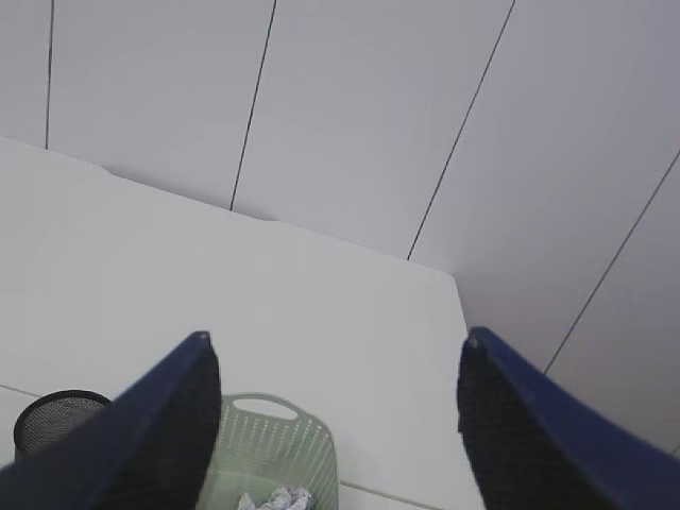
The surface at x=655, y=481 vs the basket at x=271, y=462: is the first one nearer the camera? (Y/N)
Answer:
Y
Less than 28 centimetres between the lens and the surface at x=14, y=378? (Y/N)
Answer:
N
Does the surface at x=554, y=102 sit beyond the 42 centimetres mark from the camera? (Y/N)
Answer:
Y
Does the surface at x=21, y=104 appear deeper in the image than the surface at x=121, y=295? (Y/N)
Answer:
Y
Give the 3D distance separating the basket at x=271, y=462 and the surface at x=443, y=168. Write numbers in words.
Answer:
sixty-five centimetres
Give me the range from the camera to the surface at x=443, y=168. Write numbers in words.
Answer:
one hundred two centimetres
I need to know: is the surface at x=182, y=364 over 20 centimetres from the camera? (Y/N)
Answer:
N
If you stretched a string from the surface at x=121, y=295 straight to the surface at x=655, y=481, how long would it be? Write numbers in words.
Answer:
eighty centimetres
